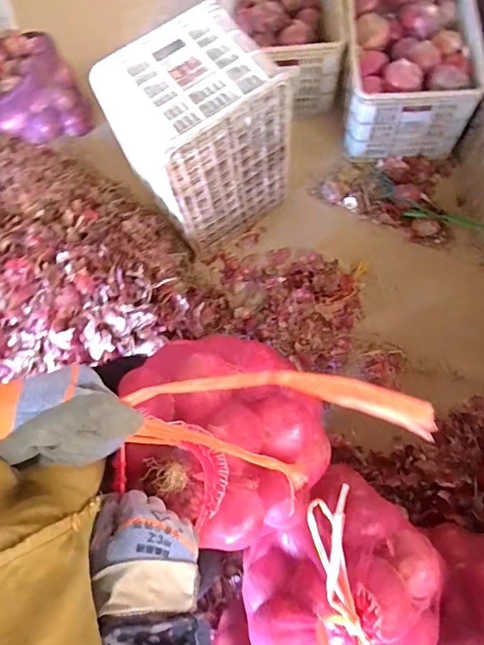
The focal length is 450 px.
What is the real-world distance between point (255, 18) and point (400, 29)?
0.498 m

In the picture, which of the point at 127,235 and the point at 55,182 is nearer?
the point at 127,235

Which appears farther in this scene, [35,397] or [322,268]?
[322,268]

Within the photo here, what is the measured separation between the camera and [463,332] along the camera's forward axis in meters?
1.359

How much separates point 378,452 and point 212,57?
1.063 m

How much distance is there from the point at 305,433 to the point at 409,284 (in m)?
0.997

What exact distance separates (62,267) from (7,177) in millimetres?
651

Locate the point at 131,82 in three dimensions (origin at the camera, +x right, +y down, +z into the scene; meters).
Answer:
(-0.245, -0.534, 0.998)

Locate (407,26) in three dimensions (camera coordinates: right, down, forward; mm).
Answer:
(490, -874, 1294)

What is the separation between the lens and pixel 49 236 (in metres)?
1.234

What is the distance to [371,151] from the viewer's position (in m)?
1.439

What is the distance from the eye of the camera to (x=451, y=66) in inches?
48.86

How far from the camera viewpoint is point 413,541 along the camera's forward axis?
24.20 inches

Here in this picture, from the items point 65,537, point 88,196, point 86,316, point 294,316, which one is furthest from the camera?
point 88,196

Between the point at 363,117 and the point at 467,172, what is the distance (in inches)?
14.50

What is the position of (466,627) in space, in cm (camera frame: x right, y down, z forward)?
(31.9, 43.4, 63.6)

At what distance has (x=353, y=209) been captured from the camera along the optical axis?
143.3 centimetres

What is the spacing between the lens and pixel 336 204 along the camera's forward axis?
1435mm

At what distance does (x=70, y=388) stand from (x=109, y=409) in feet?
0.095

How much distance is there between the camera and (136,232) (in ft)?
4.209

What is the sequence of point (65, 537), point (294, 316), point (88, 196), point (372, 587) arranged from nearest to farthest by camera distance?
point (65, 537) < point (372, 587) < point (294, 316) < point (88, 196)

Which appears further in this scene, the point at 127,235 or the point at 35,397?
the point at 127,235

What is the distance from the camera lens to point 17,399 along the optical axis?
0.289 metres
